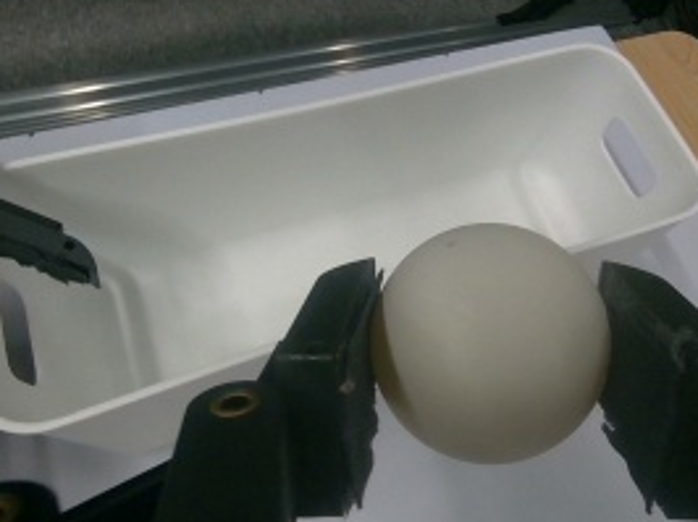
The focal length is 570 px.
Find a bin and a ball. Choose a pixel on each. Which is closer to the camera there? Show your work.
Bin: at (308, 200), depth ≈ 28.6 cm
Ball: at (492, 344), depth ≈ 8.3 cm
Comparison: 8.3 < 28.6
Closer: ball
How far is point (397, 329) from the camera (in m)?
0.089
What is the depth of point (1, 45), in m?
1.153
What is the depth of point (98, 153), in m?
0.207
